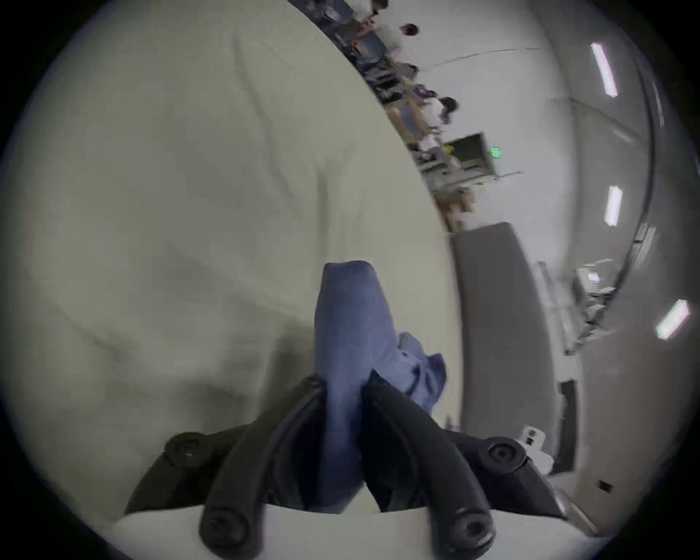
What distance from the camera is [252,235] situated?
175 mm

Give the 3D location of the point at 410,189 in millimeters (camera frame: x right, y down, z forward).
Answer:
(238, -363, 752)

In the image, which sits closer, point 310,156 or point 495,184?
point 310,156

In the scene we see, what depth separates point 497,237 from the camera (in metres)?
1.17

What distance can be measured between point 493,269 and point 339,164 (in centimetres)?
116.2

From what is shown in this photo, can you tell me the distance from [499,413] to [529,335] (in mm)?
395

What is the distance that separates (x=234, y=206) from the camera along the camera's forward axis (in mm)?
162

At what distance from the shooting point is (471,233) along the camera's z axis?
1.33 metres

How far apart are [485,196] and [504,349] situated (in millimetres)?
6907

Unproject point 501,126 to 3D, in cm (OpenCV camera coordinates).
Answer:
(417.7, -427.5, 361.4)

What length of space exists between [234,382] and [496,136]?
7.02 metres

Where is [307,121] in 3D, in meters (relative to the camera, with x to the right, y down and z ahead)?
(-0.072, -0.264, 0.274)

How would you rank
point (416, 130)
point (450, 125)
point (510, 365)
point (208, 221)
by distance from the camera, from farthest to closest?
point (450, 125), point (416, 130), point (510, 365), point (208, 221)

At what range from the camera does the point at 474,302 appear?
104.4 cm

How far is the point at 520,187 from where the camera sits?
4846mm

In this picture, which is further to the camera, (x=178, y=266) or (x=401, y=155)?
(x=401, y=155)

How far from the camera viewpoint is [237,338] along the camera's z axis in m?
0.14

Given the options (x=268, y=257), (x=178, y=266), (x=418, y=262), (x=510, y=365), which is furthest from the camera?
(x=510, y=365)

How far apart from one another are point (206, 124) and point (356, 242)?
26.1 cm

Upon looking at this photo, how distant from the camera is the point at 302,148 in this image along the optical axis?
10.01 inches

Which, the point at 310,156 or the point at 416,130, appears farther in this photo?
the point at 416,130

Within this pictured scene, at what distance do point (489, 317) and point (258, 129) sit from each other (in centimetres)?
119.1

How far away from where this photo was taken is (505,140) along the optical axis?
390.4 centimetres
